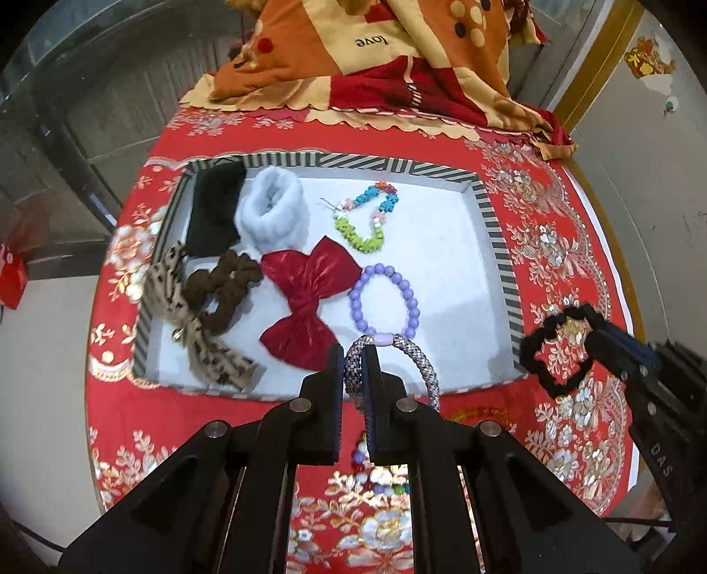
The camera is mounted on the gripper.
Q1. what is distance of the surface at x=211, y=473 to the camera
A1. 4.8 centimeters

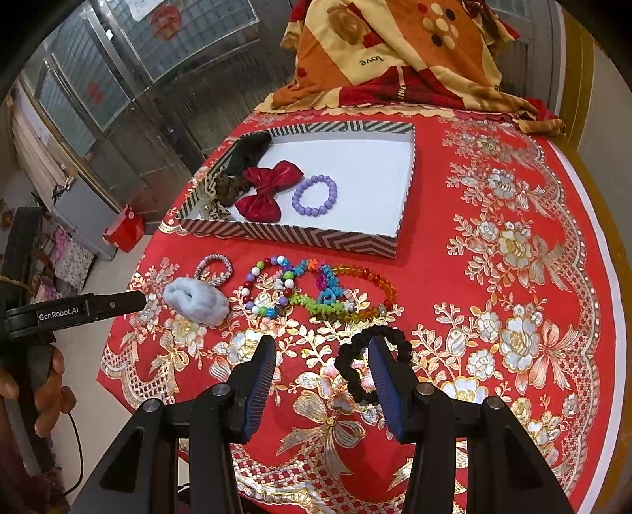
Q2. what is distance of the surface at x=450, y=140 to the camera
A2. 31.1 centimeters

